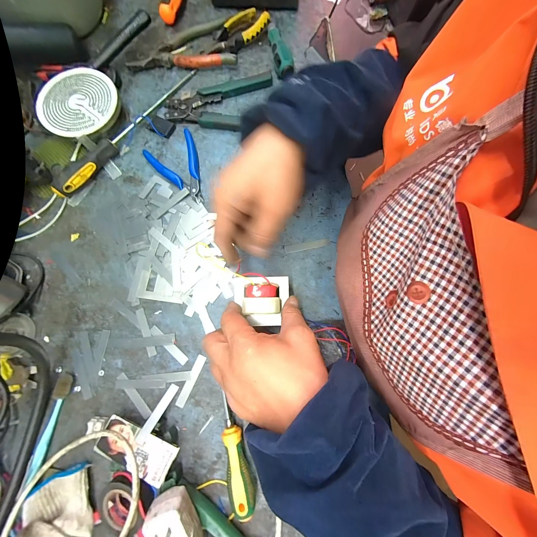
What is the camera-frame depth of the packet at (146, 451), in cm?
26.8
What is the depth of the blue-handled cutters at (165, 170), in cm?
37.1
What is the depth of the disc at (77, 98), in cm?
36.7
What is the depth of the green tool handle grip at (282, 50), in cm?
41.0
